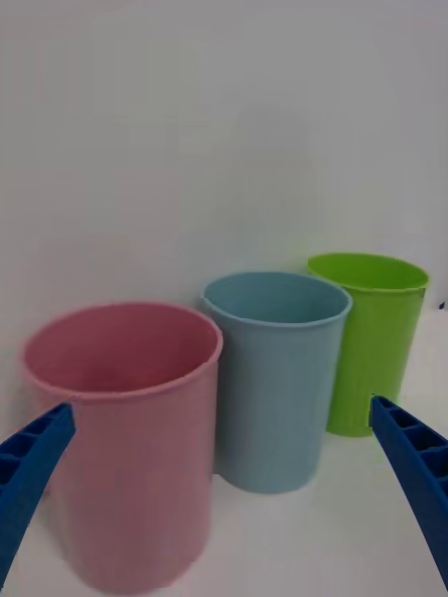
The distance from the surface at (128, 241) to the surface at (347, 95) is 36.9 cm.
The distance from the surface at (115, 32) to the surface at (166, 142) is 10.2 cm.
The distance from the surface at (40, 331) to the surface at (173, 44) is 30.1 cm.
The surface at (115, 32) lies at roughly 35.2 cm from the camera.
